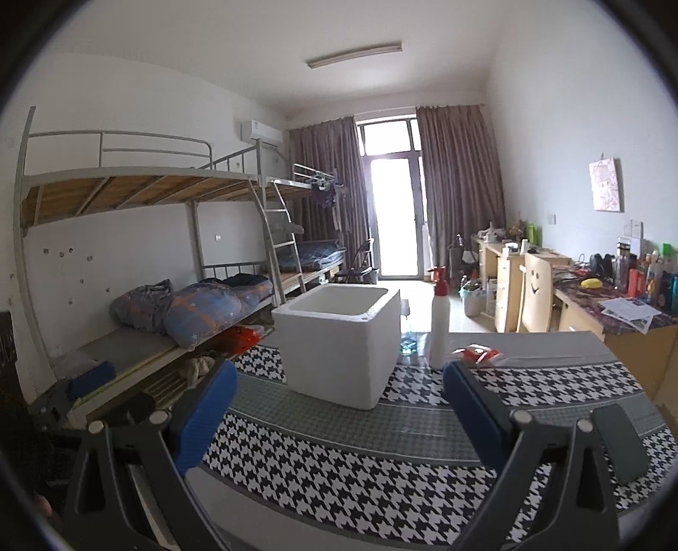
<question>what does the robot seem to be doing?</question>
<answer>maybe getting ready to handle things on the table</answer>
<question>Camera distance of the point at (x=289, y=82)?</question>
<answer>Approx. 2.74 m</answer>
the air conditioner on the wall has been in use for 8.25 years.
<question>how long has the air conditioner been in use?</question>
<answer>8.25 years</answer>
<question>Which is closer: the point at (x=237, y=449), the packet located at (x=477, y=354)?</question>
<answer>The point at (x=237, y=449)</answer>
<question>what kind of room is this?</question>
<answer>it looks like a dorm room with bunk beds and desks.</answer>
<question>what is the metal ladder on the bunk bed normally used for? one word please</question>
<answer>climbing</answer>
